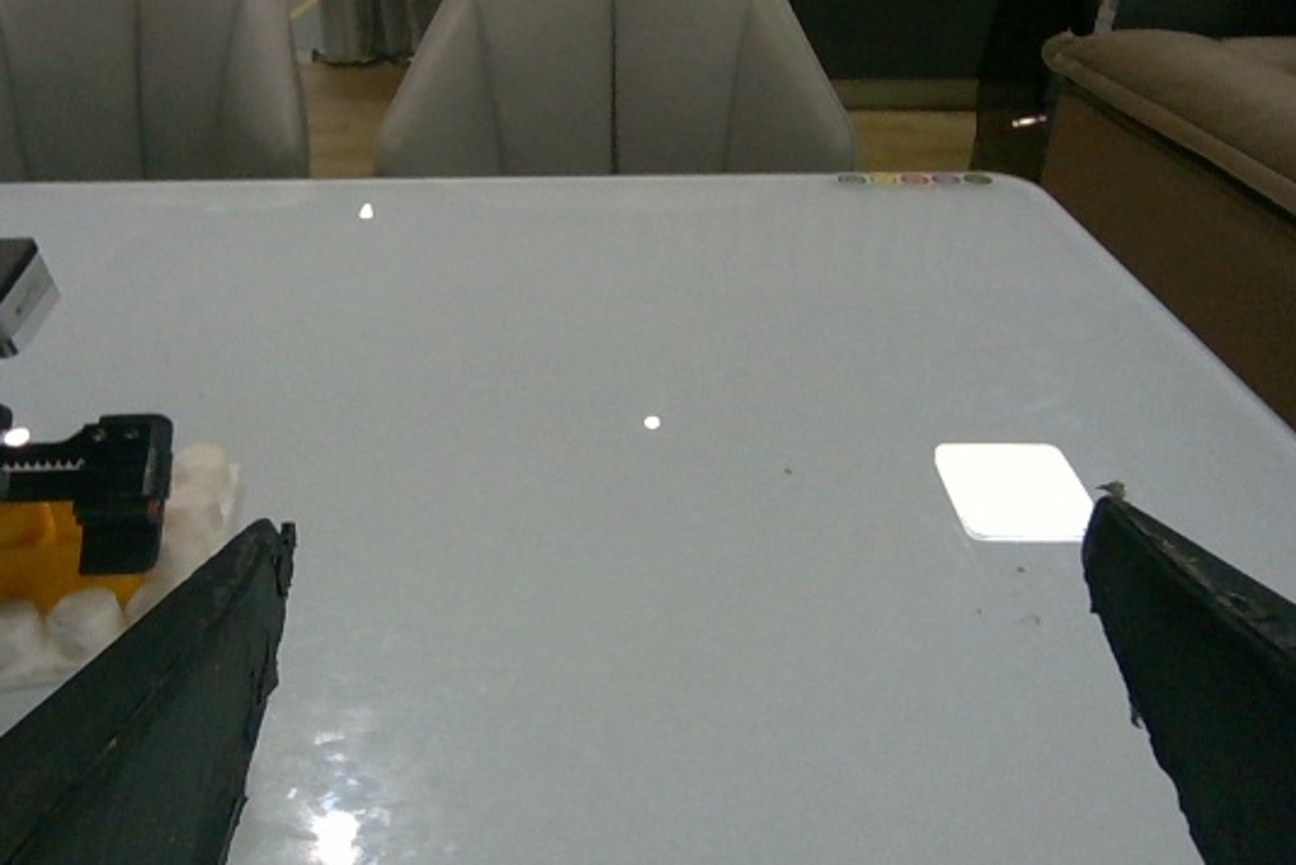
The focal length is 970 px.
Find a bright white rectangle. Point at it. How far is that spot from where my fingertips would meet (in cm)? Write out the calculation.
Where the fingertips would meet: at (643, 531), depth ~ 10.0 cm
Bright white rectangle: at (1011, 490), depth ~ 50.7 cm
Forward = object depth - fingertip depth = 50.7 - 10.0 = 40.7 cm
Right of the fingertips ~ 22.6 cm
Down from the fingertips ~ 7.1 cm
Distance = sqrt(forward**2 + right**2 + down**2) = sqrt(40.7**2 + 22.6**2 + 7.1**2) = 47.1 cm
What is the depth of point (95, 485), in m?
0.355
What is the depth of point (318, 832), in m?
0.344
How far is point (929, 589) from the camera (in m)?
0.446
